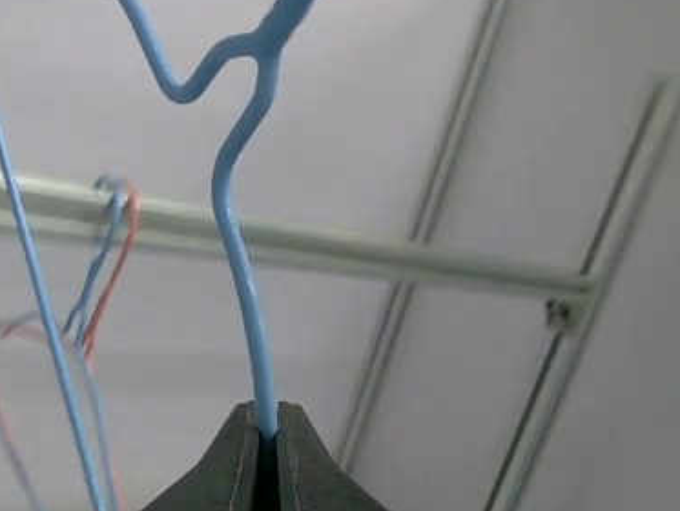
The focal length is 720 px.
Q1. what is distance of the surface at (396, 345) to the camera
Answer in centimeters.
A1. 112.3 cm.

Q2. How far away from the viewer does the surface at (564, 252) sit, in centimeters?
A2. 91.8 cm.

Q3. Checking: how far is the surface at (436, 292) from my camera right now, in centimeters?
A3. 108.6 cm.

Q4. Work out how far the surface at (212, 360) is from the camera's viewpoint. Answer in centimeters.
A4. 91.6 cm.

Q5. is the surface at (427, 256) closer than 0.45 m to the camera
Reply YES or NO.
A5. NO.

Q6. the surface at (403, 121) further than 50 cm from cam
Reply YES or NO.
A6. YES.

